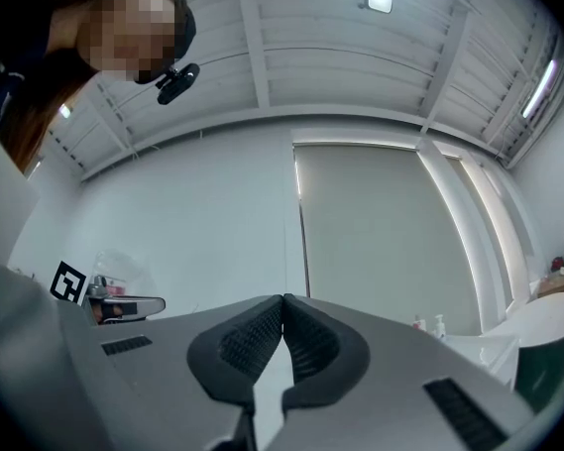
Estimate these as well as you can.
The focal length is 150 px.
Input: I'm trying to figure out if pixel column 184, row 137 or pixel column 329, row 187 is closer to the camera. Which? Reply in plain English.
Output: Pixel column 329, row 187, I think.
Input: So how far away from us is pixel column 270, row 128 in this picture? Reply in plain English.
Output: Close to 136.0 cm.
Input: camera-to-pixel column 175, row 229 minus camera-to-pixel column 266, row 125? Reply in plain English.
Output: Roughly -49.9 cm.
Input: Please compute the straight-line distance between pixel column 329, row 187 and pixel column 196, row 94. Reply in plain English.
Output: roughly 168.4 cm
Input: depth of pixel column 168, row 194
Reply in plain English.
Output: Close to 106.2 cm.
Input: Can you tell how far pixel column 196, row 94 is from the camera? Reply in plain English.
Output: It's about 113.6 cm away.
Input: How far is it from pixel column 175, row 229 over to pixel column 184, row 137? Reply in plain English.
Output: Around 130.8 cm, point to point.
